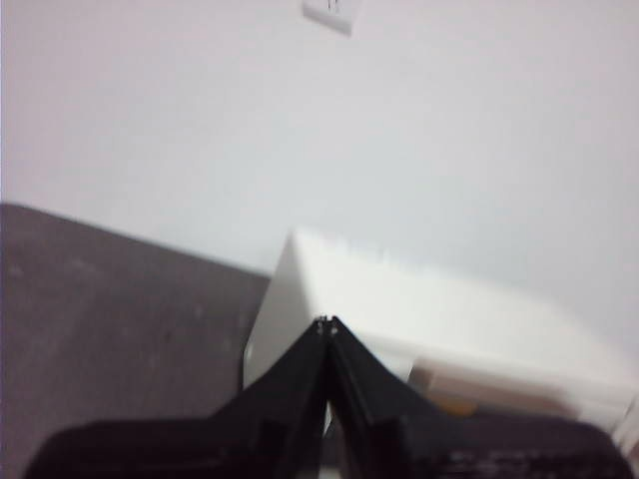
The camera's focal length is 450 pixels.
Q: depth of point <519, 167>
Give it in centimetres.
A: 82.2 cm
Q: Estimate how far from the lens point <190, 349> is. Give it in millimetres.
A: 567 mm
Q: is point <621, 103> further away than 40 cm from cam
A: Yes
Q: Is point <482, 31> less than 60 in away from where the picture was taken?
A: Yes
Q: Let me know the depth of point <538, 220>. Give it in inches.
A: 33.9 in
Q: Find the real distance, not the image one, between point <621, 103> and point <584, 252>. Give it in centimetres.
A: 28.3 cm
